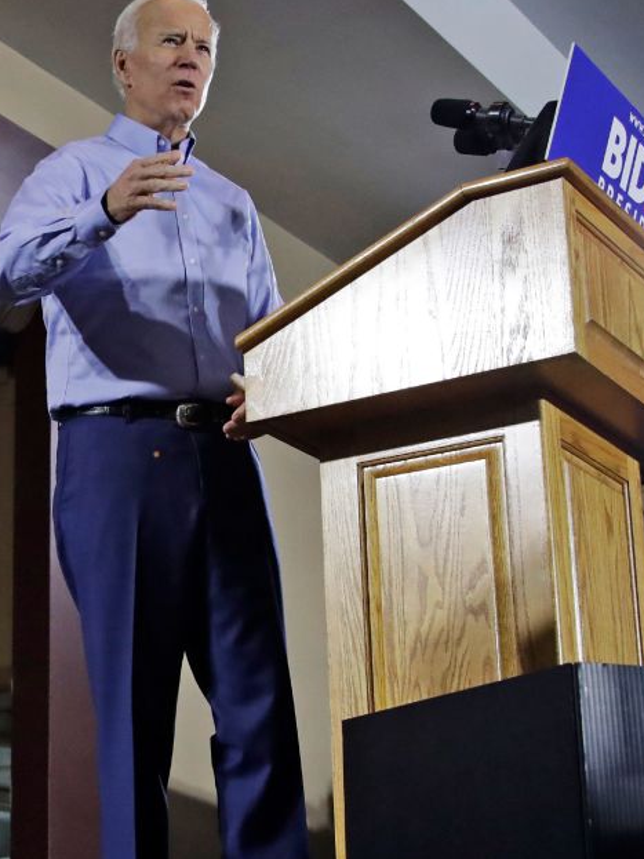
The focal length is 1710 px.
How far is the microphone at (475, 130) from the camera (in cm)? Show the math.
Edge pixels: (429, 116), (532, 122)
Physical span across the line of sight ≈ 14.1 cm
Span in the image = √((532 − 429)² + (122 − 116)²) = 103 px
Distance from the camera = focal length × physical span / span in the image = 1710 × 14.1 / 103 = 234.1 cm
